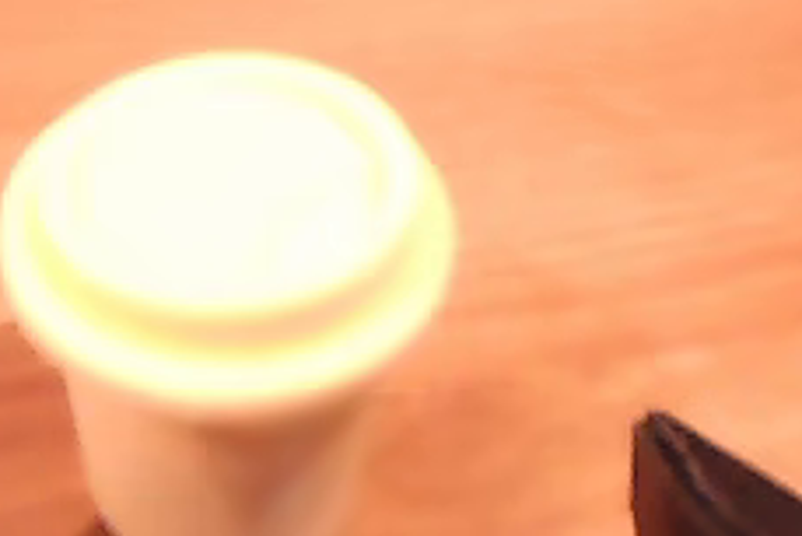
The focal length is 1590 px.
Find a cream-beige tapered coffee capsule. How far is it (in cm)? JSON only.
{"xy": [225, 232], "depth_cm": 11.9}
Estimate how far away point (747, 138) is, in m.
0.191
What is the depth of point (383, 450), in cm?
15.7
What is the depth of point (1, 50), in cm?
20.2
